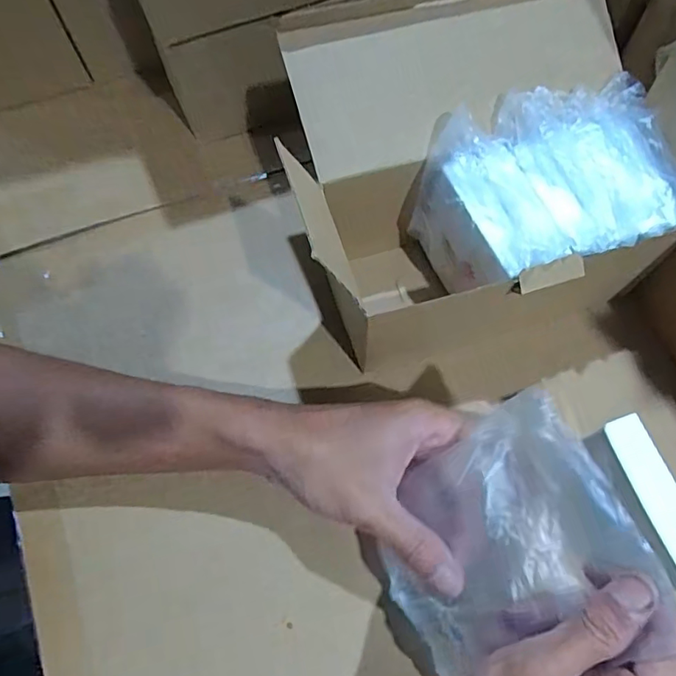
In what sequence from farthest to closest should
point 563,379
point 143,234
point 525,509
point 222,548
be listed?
1. point 143,234
2. point 563,379
3. point 222,548
4. point 525,509

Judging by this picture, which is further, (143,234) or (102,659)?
(143,234)

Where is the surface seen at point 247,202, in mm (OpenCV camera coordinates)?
(-70, -106, 431)

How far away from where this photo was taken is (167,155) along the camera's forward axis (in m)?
0.444

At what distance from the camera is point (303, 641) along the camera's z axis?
1.023 feet

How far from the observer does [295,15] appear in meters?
0.309

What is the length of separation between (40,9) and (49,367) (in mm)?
280

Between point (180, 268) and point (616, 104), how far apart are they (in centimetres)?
31.9

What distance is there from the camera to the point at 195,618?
0.316m

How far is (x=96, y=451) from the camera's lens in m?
0.306

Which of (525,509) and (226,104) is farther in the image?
(226,104)

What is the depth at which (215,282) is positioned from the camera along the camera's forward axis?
41.1 cm

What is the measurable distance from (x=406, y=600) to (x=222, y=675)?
0.117 meters

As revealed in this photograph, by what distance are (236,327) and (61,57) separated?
27.2 centimetres

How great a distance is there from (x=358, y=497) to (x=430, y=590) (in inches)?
2.47

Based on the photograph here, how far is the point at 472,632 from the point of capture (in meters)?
0.257

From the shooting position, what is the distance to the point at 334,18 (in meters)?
0.314

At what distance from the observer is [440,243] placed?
1.193ft

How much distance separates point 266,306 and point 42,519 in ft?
0.638

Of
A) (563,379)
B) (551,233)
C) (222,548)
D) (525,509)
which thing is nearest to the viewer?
(525,509)

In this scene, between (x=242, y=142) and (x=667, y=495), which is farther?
(x=242, y=142)

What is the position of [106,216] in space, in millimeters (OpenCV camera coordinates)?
(-175, -92, 421)

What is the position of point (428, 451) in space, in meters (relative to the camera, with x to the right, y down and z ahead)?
(0.050, 0.062, 0.290)
